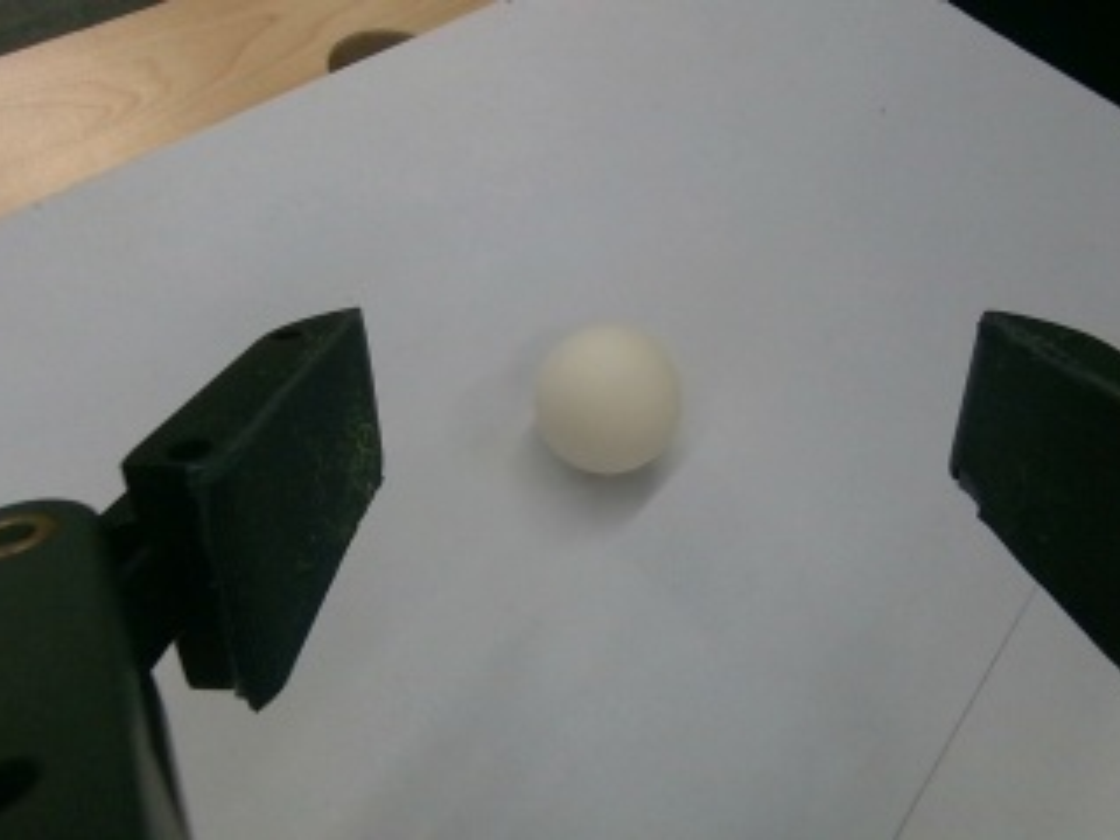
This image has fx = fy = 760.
> How wide is the smooth cream-white plastic ball located at (607, 379) from the gripper's point of view? Use a full sentence.
In reality, the smooth cream-white plastic ball located at (607, 379) is 37 mm wide.
